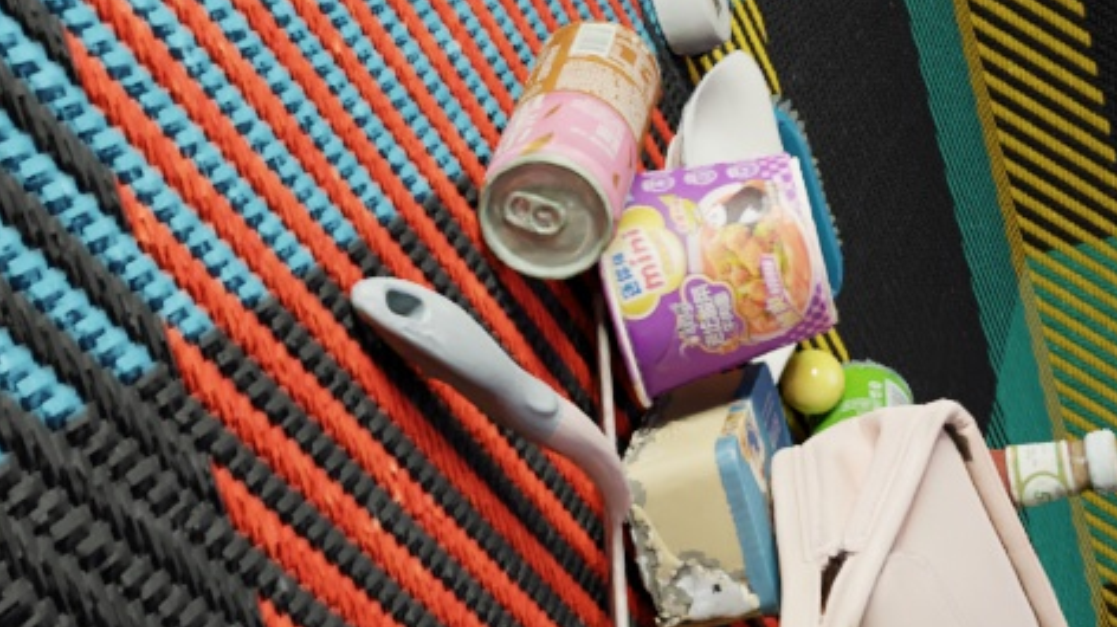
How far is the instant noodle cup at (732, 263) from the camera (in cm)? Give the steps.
Edges: (682, 167), (740, 366)
Physical size: about 9.6 cm
Size in pixels = sqrt((740 - 682)^2 + (366 - 167)^2) = 207 px
Focal length: about 2170 px
Distance from the camera = focal length * physical size / size in pixels = 2170 * 9.6 / 207 = 100.6 cm
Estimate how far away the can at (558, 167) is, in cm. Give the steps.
Edges: (618, 23), (523, 275)
Physical size: about 11.4 cm
Size in pixels = sqrt((618 - 523)^2 + (275 - 23)^2) = 269 px
Distance from the camera = focal length * physical size / size in pixels = 2170 * 11.4 / 269 = 92.0 cm
